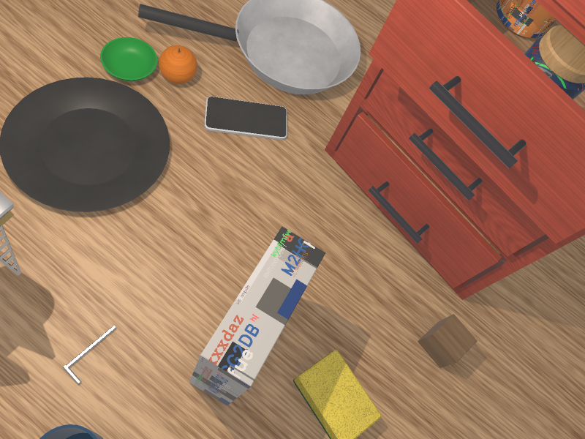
Does the sponge at 337,398 or the pan at 284,41 sit farther from the camera?
=> The pan
Not the pixel distance, the real one: how far is the plate at 84,144 from the sponge at 337,398?
=> Approximately 0.538m
The bowl at 129,58 — depth?
=> Approximately 0.883m
Would you say pixel 229,32 or pixel 4,145 is farther from the camera?
=> Pixel 229,32
